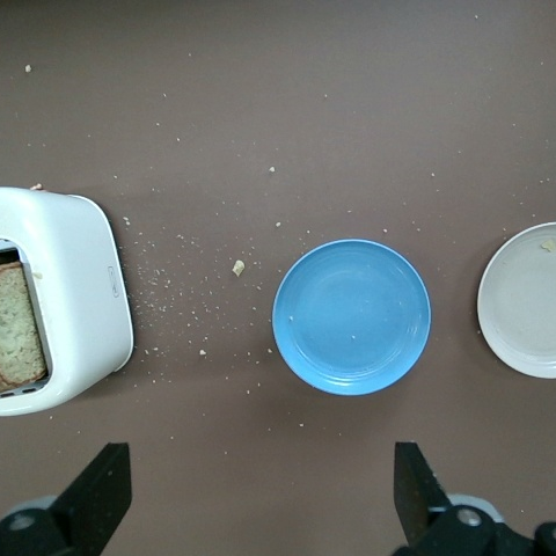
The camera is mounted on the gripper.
**Question:** Stitching this image onto the right end of a panorama, would the white toaster sit nearer the stitch line than the far edge?
**Answer:** Yes.

**Question:** Were the white toaster moved across to the gripper's other side, would it appear left of the gripper in the image?
**Answer:** No.

